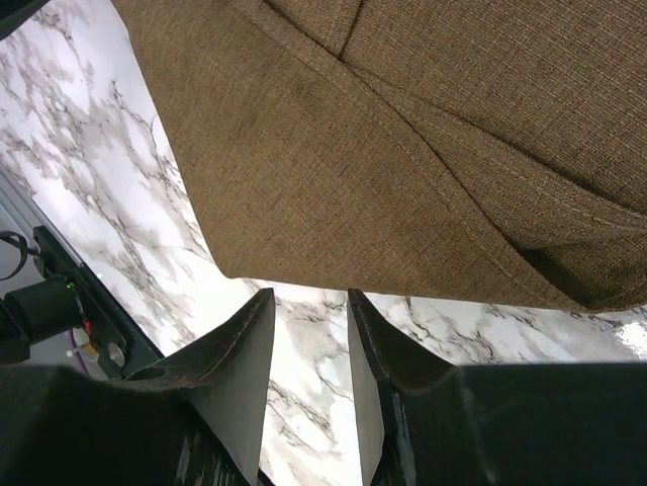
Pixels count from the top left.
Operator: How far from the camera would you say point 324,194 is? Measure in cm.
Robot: approximately 20.9 cm
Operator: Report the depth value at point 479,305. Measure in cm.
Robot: approximately 18.9 cm
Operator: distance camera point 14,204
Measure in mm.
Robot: approximately 508 mm
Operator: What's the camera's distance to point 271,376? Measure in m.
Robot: approximately 0.300 m
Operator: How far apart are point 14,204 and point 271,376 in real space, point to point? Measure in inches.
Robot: approximately 17.5 in
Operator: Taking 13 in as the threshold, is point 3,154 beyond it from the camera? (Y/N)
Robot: Y
